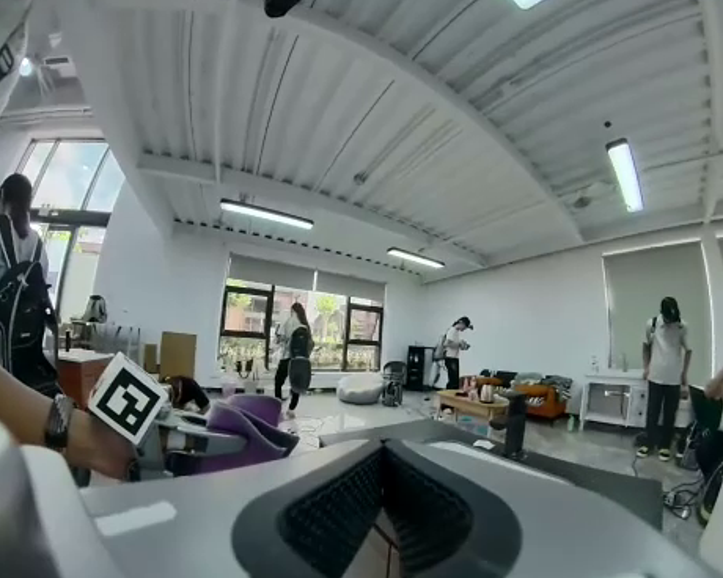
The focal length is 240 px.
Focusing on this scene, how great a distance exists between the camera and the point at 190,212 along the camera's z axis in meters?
3.558

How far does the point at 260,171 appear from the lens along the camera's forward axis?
265.5 cm

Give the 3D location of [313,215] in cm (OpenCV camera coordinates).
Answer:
(-74.4, -113.4, 367.0)

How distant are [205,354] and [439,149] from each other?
15.146 feet

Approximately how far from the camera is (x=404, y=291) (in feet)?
19.312

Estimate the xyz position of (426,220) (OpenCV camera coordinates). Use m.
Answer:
(0.958, -1.042, 3.472)

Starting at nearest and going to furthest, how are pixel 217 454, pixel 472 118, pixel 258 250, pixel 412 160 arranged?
pixel 217 454
pixel 472 118
pixel 412 160
pixel 258 250

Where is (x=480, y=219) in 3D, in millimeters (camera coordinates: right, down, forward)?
(1698, -1060, 3205)

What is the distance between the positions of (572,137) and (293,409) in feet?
14.203

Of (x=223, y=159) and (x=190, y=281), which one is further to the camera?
(x=190, y=281)

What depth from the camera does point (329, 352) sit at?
4.947 m

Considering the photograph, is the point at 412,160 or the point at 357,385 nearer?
the point at 412,160

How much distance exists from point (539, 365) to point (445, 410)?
71.26 inches

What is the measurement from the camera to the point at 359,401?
3824 millimetres

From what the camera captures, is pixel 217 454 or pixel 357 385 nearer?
pixel 217 454

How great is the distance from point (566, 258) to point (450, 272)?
2.410 m

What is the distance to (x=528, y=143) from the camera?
1765 mm

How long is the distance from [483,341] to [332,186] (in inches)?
150.36

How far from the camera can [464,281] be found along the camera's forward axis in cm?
491.4

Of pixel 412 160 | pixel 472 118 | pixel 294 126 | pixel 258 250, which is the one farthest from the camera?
pixel 258 250

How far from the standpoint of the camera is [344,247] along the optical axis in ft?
15.835

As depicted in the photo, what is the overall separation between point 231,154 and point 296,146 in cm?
74.9

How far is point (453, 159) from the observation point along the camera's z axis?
2.216 meters
